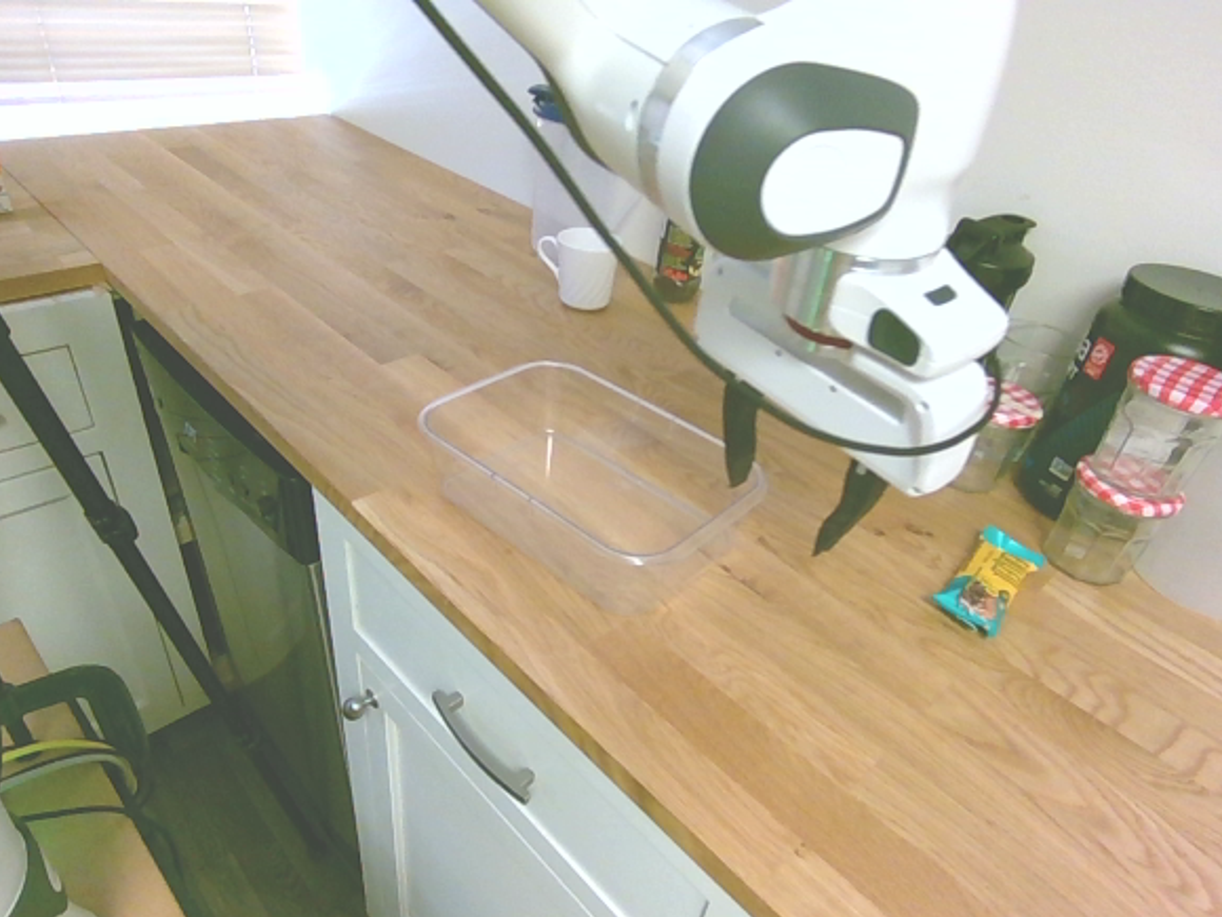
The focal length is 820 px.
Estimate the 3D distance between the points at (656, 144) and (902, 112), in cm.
10.3
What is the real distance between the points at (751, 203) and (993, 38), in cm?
13.0
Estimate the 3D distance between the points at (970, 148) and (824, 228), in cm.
9.1
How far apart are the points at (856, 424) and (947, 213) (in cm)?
12.3
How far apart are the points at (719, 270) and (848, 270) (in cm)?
12.0
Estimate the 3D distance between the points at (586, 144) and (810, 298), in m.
0.14
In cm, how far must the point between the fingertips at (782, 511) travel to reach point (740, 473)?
4.1
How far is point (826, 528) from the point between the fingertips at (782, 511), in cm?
5.1
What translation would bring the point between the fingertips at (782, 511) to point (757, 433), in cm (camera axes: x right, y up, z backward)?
-2.0, 5.6, 0.6
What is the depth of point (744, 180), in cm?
33.9
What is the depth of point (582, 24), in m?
0.39
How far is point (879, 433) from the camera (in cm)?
47.2
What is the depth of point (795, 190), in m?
0.34
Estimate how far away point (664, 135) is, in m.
0.36
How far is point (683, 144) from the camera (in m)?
0.35
